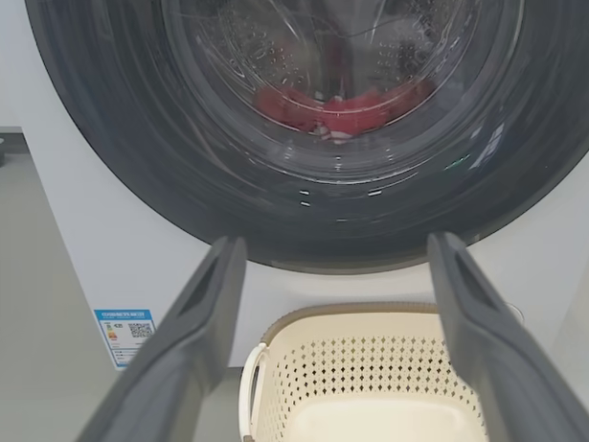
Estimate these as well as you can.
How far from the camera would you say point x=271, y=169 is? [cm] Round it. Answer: 43 centimetres.
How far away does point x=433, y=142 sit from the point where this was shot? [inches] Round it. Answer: 16 inches.
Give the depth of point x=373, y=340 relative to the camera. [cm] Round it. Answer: 54 centimetres.
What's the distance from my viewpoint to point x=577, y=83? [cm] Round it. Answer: 34 centimetres.
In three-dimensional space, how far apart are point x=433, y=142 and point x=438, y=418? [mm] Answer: 341 millimetres.
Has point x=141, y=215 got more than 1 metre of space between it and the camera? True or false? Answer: False.
